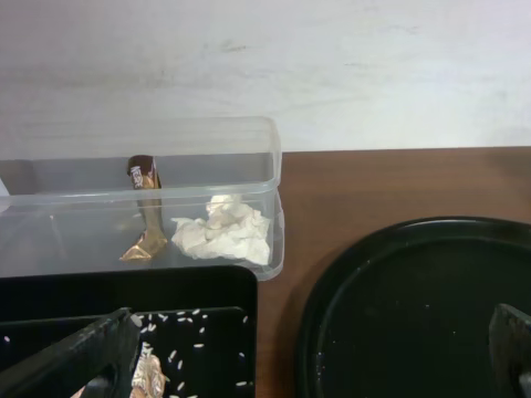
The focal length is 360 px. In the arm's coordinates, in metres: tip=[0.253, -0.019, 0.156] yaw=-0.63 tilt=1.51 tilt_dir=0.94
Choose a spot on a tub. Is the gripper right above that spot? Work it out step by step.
Tub: at (129, 199)
Going straight down, the gripper lands: below the picture
Offset right in the picture ≈ -0.144 m
Offset up in the picture ≈ 0.179 m
Picture right, in the arm's axes = (cos(yaw), sin(yaw)) = (cos(-0.63), sin(-0.63)) = (0.808, -0.589)
Picture up, in the arm's axes = (-sin(yaw), cos(yaw)) = (0.589, 0.808)
Move = offset right · picture right + offset up · picture up = -0.144 · (0.808, -0.589) + 0.179 · (0.589, 0.808) = (-0.011, 0.229) m
New position = tip + move = (0.253, -0.019) + (-0.011, 0.229) = (0.242, 0.210) m
Length of the move = √((-0.011)² + 0.229²) = 0.229 m
Lined up (within 0.02 m)? 0.229 ≥ 0.02, so no
